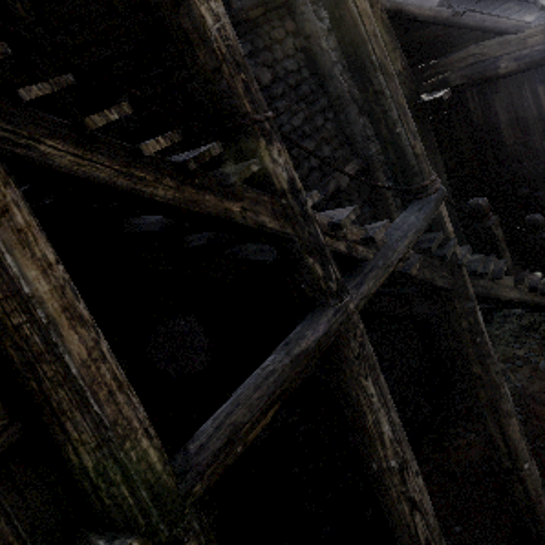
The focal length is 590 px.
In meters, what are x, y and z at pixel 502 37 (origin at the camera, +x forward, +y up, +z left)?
(13.06, 5.17, -4.93)

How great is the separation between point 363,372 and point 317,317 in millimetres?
702

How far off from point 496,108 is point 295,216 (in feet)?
35.3

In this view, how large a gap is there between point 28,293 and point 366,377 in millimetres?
3172

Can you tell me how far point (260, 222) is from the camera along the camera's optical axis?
4.40 meters

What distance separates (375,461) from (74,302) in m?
3.42

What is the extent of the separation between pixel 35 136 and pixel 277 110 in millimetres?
5665

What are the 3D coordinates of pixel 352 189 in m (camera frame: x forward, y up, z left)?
(9.55, 1.37, -1.23)

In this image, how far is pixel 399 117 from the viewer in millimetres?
6273

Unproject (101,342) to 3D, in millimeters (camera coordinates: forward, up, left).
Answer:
(3201, -384, 965)

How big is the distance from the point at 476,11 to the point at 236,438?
12518mm

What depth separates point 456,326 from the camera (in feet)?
23.4

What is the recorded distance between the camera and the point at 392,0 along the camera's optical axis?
1380 centimetres

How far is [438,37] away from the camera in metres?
13.8

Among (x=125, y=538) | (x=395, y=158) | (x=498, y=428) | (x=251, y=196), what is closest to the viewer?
(x=125, y=538)

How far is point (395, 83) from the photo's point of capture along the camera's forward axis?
6.22 meters

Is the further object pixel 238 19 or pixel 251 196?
pixel 238 19

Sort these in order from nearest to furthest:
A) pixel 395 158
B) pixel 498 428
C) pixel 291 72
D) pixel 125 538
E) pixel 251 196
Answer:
pixel 125 538 < pixel 251 196 < pixel 395 158 < pixel 498 428 < pixel 291 72

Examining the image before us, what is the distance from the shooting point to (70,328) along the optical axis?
301cm

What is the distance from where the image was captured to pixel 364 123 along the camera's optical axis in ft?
33.1

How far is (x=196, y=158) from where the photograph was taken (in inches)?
150

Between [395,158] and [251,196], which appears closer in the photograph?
[251,196]
